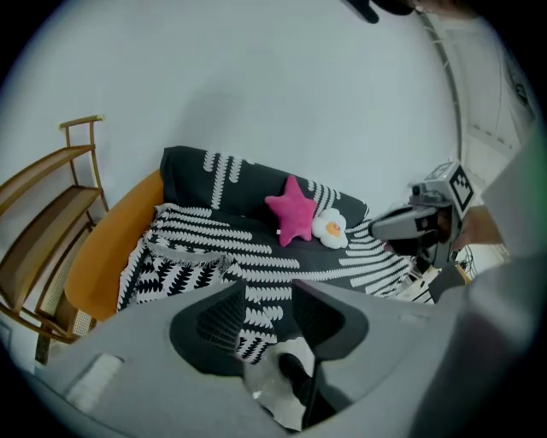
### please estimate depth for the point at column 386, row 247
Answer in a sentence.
The distance between the lens and the point at column 386, row 247 is 0.187 m.

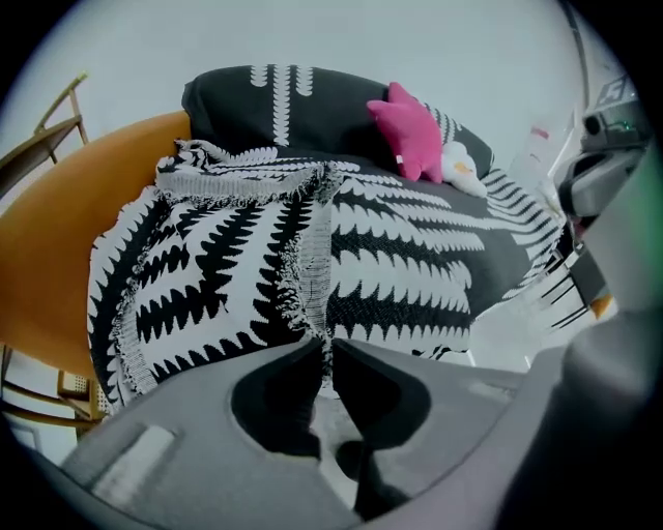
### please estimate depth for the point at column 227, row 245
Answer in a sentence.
The distance between the lens and the point at column 227, row 245 is 0.144 m.

